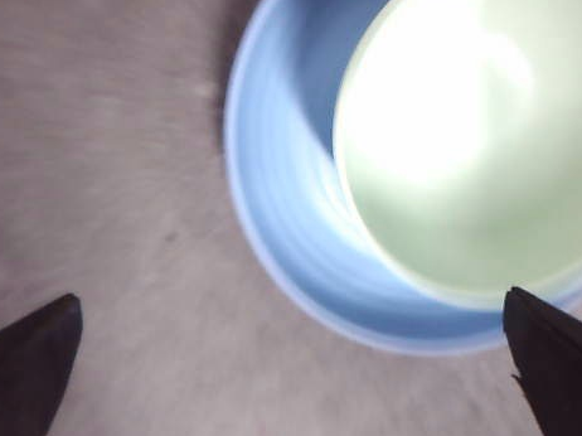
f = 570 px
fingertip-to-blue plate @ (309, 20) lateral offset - right by 0.5 cm
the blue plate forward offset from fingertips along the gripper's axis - 14.3 cm
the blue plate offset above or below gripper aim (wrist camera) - up by 4.5 cm
